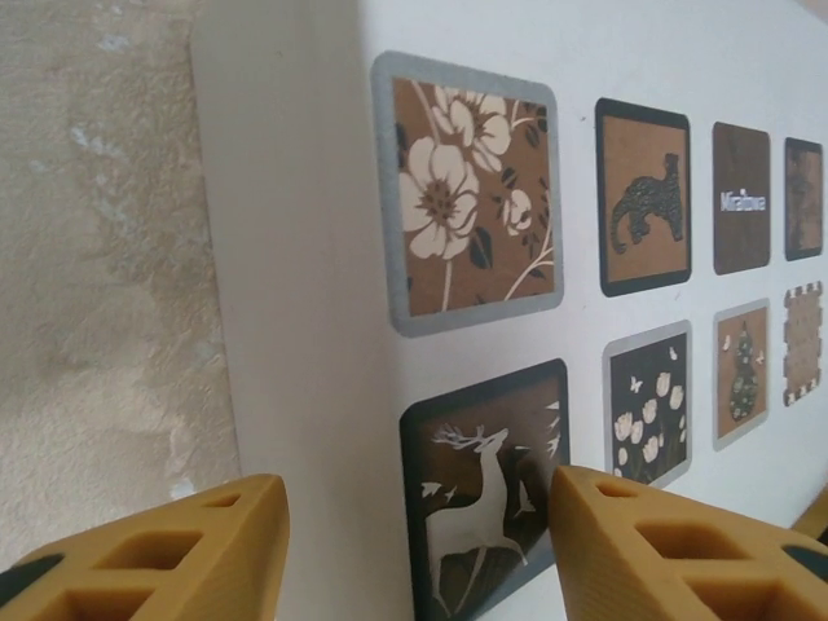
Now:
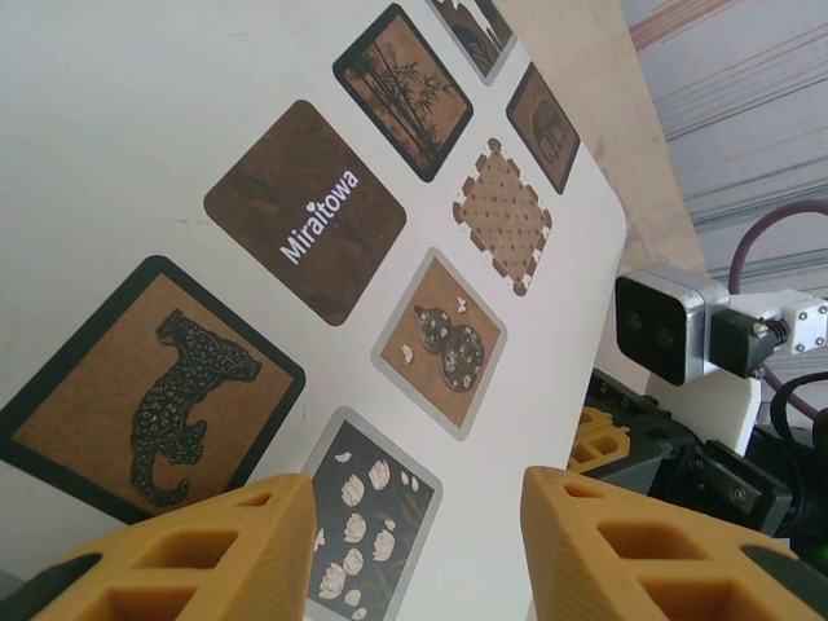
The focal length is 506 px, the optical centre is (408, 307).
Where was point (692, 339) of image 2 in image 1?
out of view
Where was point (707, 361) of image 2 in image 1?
out of view
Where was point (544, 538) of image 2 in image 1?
on the gripper
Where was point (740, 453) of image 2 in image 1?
out of view
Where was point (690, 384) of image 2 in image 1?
out of view
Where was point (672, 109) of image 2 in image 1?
out of view
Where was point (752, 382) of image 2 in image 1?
out of view
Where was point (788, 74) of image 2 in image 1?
out of view
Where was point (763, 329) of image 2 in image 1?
out of view
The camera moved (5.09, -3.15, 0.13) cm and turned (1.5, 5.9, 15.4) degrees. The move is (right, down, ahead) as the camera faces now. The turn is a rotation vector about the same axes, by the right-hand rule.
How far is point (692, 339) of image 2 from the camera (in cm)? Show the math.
Same point in image 1: out of view, so can't triangulate
Depth by eye ≈ 19.7 cm
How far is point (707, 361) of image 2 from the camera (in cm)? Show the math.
Same point in image 1: out of view, so can't triangulate
Depth by eye ≈ 20.2 cm
